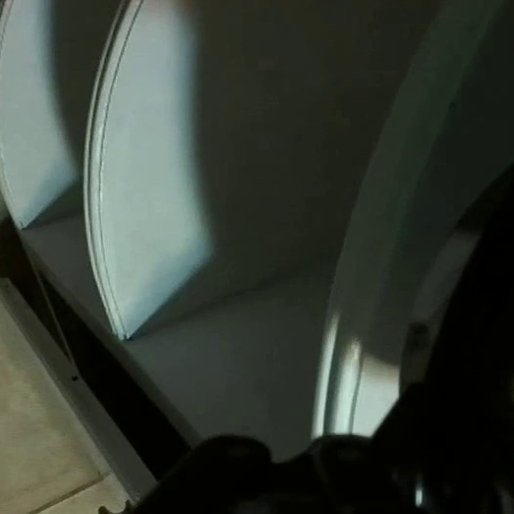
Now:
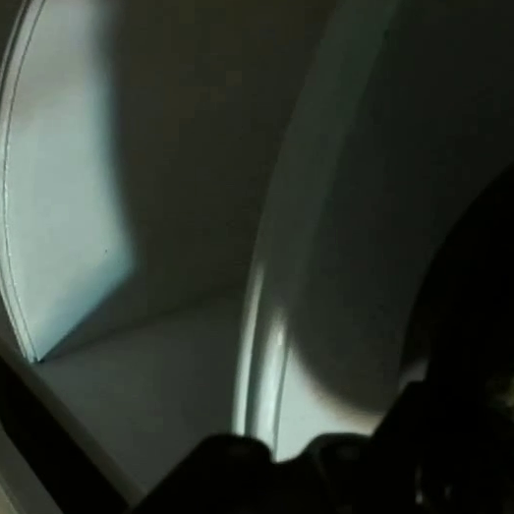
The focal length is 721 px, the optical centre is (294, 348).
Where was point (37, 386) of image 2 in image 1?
[128, 362]
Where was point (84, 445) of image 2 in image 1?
[171, 416]
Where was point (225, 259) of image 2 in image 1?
[295, 243]
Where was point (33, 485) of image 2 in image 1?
[129, 450]
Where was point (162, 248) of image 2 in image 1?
[238, 234]
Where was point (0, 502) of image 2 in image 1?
[80, 452]
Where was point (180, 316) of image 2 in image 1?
[253, 297]
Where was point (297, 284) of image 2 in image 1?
[376, 310]
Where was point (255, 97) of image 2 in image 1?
[325, 92]
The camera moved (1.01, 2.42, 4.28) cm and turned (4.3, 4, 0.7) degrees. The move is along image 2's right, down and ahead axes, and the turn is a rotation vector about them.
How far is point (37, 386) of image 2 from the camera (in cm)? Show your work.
In image 1: (128, 362)
Lens distortion: small
Corrected for the turn = (128, 362) rotated by (-4.3, -4, -0.7) degrees = (74, 420)
Shift in x = 74 − 37 = 37 px
Pixels from centre = 74 − 294 = -220 px
Depth = (focal length × move right − pixels from centre × move ahead) / shift = (721 × 1.01 − (-220) × 4.28) / 37 = (728.21 − (-941.6)) / 37 = 1669.81 / 37 = 45.1 cm
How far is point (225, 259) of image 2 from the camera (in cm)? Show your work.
In image 1: (295, 243)
Lens distortion: small
Corrected for the turn = (295, 243) rotated by (-4.3, -4, -0.7) degrees = (244, 298)
Shift in y = 298 − 259 = 39 px
Pixels from centre = 298 − 348 = -50 px
Depth = (focal length × move down − pixels from centre × move ahead) / shift = (721 × 2.42 − (-50) × 4.28) / 39 = (1744.82 − (-214)) / 39 = 1958.82 / 39 = 50.2 cm
